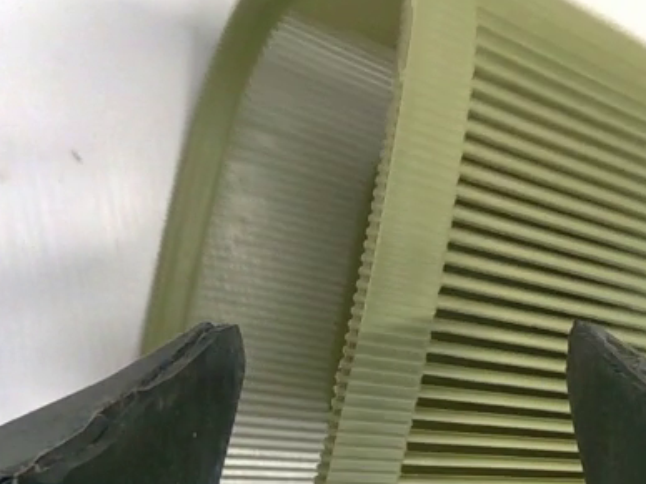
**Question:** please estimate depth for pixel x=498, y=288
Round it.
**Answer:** 17 cm

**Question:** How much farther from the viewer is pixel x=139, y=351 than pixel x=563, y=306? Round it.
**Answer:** 21 cm

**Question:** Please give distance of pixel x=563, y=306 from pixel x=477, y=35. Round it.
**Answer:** 7 cm

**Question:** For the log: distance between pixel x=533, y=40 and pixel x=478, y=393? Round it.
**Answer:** 9 cm

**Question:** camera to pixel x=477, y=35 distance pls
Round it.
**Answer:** 17 cm

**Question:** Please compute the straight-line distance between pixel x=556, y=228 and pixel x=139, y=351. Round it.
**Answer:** 26 cm

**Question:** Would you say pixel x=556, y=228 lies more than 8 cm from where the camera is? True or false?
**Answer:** true

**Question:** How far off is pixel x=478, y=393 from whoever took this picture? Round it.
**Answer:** 17 cm

